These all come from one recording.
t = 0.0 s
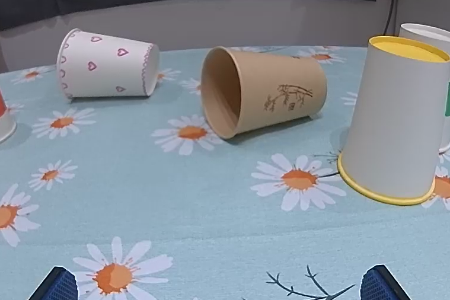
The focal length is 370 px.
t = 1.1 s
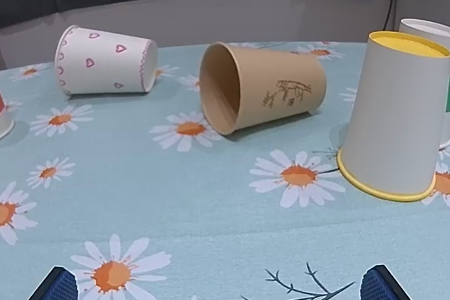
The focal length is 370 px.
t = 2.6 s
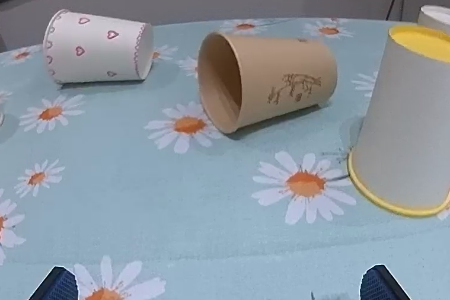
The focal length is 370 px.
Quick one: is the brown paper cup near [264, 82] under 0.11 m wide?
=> Yes.
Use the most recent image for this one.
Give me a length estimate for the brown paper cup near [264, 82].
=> Approximately 0.103 m.
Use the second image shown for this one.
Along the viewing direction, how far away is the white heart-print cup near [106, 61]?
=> Approximately 0.326 m.
